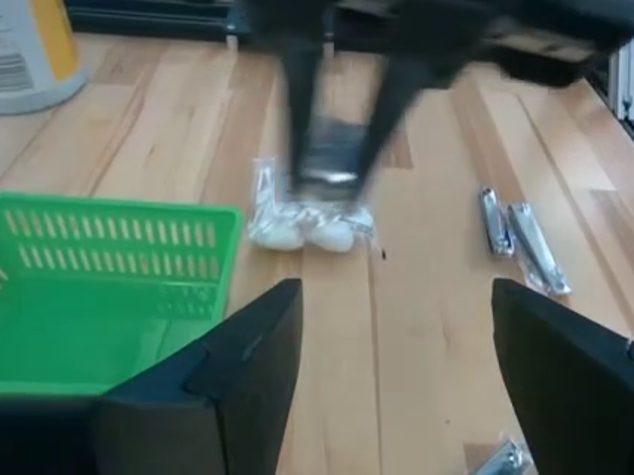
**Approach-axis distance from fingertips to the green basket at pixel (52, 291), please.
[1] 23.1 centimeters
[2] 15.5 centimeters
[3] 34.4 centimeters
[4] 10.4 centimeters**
2

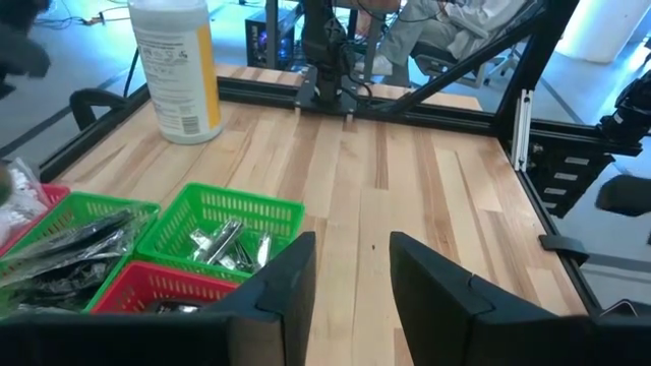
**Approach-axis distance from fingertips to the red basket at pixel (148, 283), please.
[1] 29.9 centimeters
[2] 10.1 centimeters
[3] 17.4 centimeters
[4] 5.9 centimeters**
3

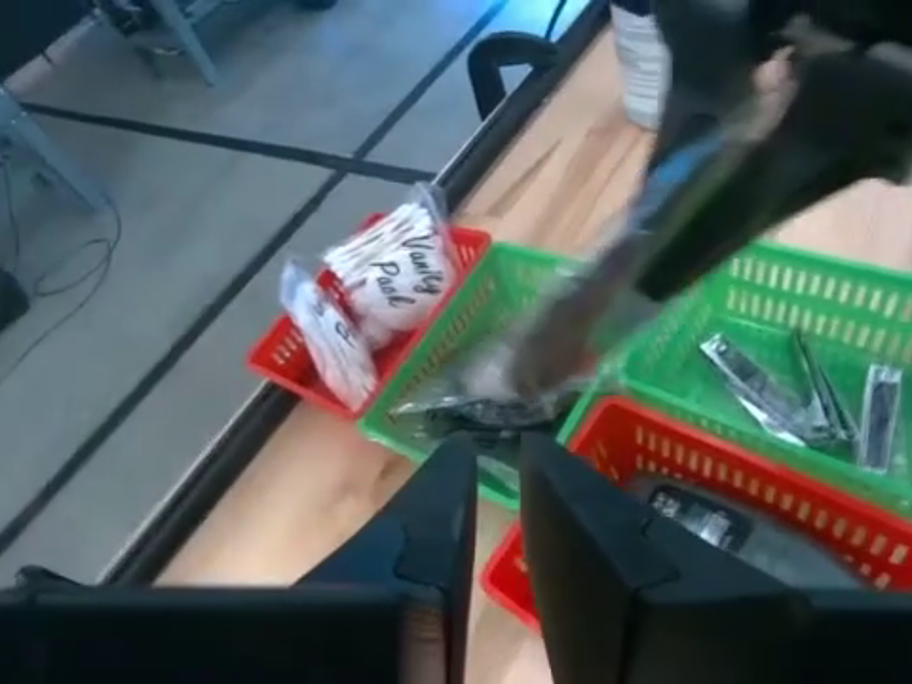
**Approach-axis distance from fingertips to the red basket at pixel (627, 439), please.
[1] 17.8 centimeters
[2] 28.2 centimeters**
1

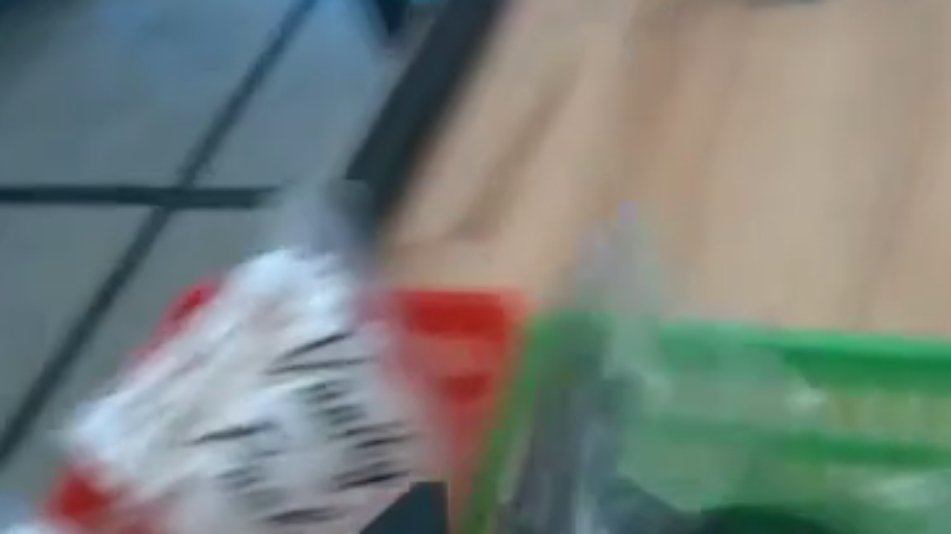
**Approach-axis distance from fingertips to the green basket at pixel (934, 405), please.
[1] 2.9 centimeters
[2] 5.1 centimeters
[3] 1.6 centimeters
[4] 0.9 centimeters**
2

